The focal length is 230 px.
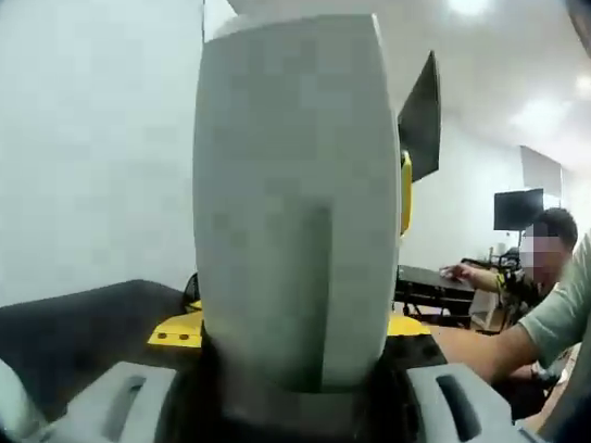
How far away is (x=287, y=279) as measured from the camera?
6.6 centimetres

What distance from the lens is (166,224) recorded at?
0.748 meters

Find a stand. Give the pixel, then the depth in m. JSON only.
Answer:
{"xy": [420, 115], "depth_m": 0.519}

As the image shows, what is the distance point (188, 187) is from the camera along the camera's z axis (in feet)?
2.820

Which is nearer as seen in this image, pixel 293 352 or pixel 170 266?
pixel 293 352

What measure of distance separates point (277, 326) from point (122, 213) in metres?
0.676

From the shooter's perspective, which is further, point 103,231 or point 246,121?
point 103,231

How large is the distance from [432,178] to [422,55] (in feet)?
4.196

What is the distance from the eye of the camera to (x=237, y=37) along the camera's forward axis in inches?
2.32

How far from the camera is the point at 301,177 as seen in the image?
0.202ft

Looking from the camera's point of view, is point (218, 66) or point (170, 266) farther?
point (170, 266)

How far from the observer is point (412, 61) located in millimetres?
1447

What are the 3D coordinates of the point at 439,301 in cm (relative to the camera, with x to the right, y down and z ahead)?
(36.7, 20.5, 47.5)

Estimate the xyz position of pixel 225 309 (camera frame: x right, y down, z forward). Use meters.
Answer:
(-0.024, 0.030, 0.071)

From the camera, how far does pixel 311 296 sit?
6.5 centimetres

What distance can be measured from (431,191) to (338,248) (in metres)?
2.539

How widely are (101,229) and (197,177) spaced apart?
62.0 cm

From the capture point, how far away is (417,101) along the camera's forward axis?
547 millimetres
